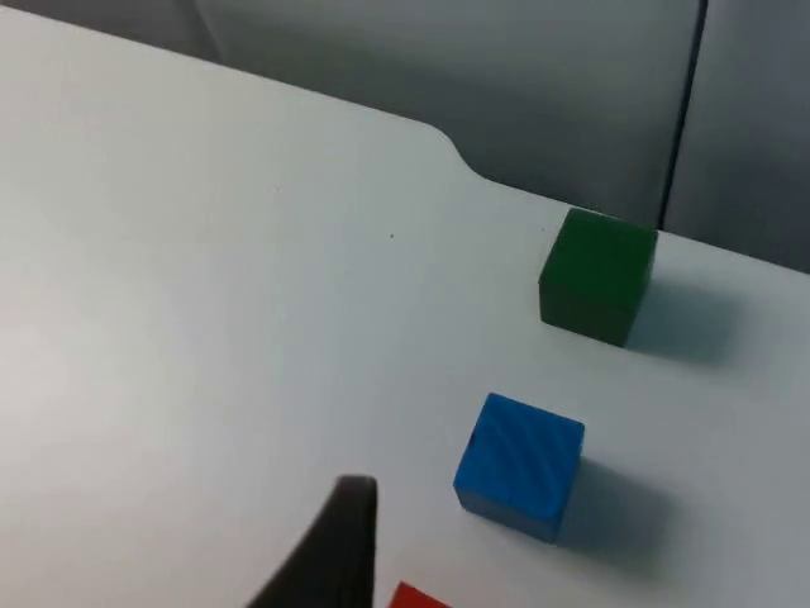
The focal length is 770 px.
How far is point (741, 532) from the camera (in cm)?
38.1
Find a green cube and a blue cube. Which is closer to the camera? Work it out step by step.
Green cube: pixel (595, 274), depth ≈ 41.0 cm
Blue cube: pixel (519, 462), depth ≈ 36.3 cm
Compare the depths: 36.3 < 41.0
Answer: blue cube
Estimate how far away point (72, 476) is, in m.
0.46
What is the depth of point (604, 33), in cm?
46.1
